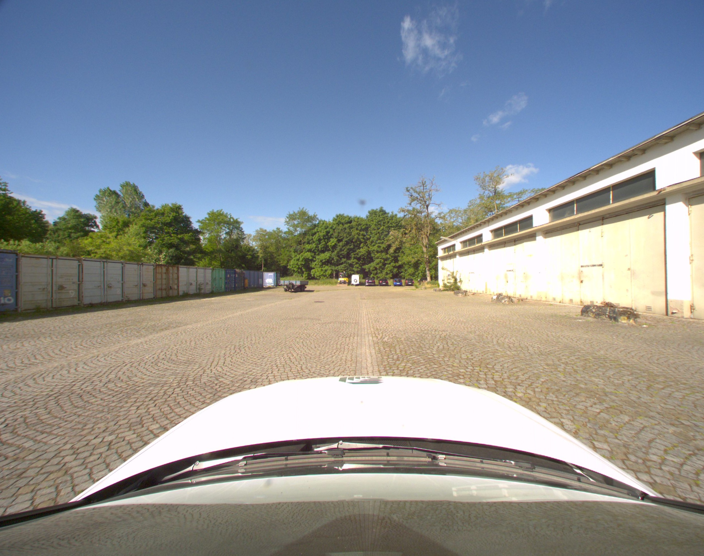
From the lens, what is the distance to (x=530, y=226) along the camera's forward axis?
50.3ft

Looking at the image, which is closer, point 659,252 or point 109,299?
point 659,252

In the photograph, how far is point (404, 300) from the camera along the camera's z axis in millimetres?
17664

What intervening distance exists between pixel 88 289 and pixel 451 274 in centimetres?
2610

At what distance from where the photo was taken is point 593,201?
36.3 feet

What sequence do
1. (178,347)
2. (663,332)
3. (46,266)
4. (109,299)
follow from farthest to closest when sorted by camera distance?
1. (109,299)
2. (46,266)
3. (663,332)
4. (178,347)

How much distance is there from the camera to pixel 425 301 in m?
16.5

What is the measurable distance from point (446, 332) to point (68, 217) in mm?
74852

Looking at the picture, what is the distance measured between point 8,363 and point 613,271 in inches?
685

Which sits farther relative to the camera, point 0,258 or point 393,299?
point 393,299

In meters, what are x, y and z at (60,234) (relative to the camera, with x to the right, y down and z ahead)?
(-55.01, -7.71, 48.93)

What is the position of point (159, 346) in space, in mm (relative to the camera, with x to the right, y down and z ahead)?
(-4541, 1589, 6041)

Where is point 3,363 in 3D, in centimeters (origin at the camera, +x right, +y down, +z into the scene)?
(-664, 162, 495)

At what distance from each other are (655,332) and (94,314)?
62.7 feet

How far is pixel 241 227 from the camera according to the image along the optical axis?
198ft

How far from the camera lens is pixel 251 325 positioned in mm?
8585

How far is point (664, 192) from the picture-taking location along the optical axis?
8.15m

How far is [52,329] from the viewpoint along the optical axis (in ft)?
26.6

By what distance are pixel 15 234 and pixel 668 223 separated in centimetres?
4491

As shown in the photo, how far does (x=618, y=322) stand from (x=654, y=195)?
454cm

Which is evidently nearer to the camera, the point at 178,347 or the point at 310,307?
the point at 178,347

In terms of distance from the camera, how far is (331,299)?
20454mm

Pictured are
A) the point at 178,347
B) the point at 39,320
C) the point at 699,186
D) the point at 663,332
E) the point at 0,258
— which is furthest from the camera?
the point at 0,258
